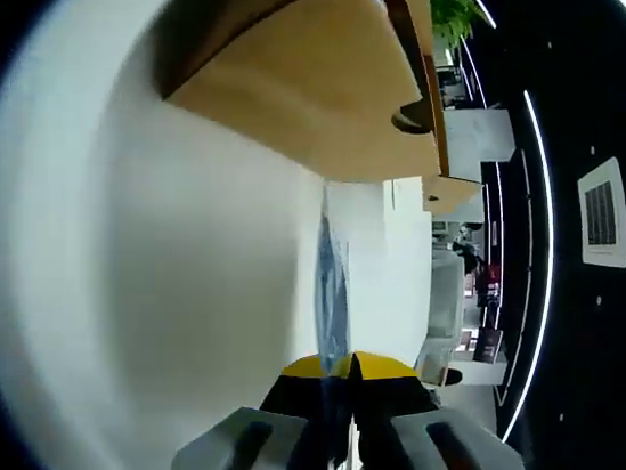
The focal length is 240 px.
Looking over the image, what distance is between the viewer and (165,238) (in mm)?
91

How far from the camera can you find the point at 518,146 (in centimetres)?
301.1

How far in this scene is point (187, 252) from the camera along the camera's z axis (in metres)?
0.101

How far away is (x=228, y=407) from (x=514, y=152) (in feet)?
17.043

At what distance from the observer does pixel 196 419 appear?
8.8 cm

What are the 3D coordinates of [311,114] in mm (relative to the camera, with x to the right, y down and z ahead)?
(-2, -57, 104)

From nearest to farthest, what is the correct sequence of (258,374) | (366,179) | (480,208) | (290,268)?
(258,374) → (290,268) → (366,179) → (480,208)

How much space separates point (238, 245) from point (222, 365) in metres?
0.067

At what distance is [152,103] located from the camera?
0.260 ft

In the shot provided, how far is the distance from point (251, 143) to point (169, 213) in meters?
0.066

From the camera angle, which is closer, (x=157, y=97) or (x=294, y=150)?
(x=157, y=97)

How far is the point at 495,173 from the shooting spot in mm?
3752

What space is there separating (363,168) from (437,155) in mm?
57

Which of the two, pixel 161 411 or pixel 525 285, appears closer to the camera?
pixel 161 411

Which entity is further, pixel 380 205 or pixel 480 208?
pixel 480 208

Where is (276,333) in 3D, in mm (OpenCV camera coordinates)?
(-25, 64, 147)

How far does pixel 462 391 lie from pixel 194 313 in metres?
5.505

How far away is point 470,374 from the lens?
11.528 feet

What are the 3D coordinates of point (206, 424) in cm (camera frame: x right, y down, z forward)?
(-6.2, 10.2, 9.2)

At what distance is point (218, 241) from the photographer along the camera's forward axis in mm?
115

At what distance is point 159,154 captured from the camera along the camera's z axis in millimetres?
87

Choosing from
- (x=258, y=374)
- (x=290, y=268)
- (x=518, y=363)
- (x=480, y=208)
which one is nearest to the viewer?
(x=258, y=374)
